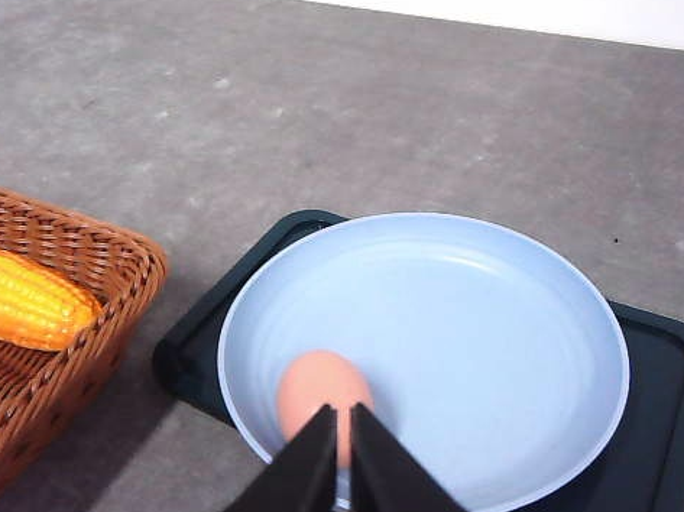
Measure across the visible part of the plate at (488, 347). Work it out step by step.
Real span ≈ 19.6 cm
Opposite edges: (233, 303), (624, 407)
Apparent span = √((624 − 233)² + (407 − 303)²) = 405 px
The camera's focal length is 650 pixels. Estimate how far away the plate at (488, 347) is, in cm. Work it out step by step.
Distance = focal length × real span / apparent span = 650 × 19.6 / 405 = 31.5 cm
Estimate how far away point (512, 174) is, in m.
0.473
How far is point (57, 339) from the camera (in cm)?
33.2
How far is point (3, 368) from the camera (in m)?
0.350
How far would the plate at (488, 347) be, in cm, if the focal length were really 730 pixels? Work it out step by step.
Distance = focal length × real span / apparent span = 730 × 19.6 / 405 = 35.3 cm
